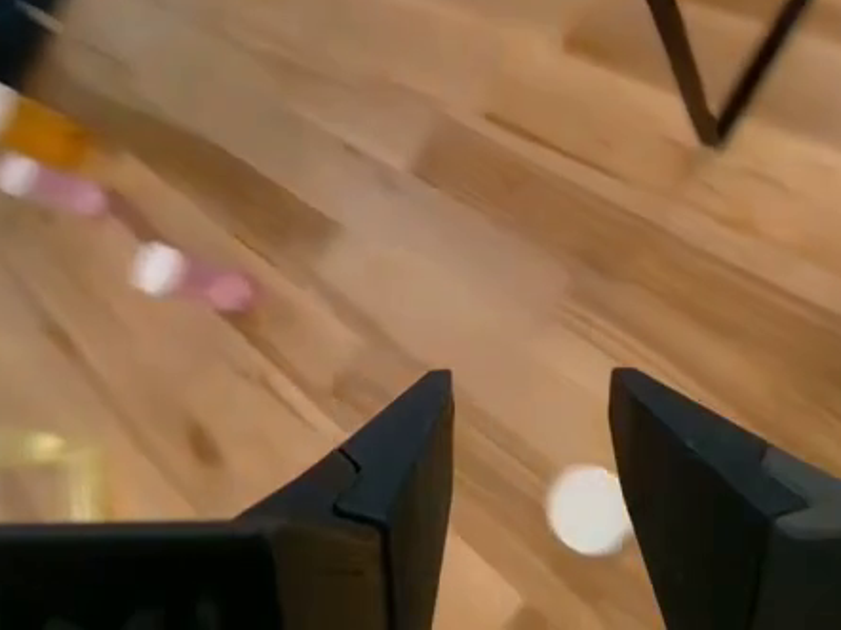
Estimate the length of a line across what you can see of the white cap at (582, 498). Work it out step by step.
Actual size: about 3.5 cm
Opposite edges: (574, 467), (598, 553)
Size in pixels = sqrt((598 - 574)^2 + (553 - 467)^2) = 89 px
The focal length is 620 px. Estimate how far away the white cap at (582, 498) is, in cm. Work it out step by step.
Depth = focal length * actual size / size in pixels = 620 * 3.5 / 89 = 24.4 cm
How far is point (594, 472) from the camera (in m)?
0.259
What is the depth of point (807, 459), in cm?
22.8
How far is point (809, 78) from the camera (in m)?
0.260
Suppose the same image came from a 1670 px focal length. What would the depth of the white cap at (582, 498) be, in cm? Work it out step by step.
Depth = focal length * actual size / size in pixels = 1670 * 3.5 / 89 = 65.7 cm
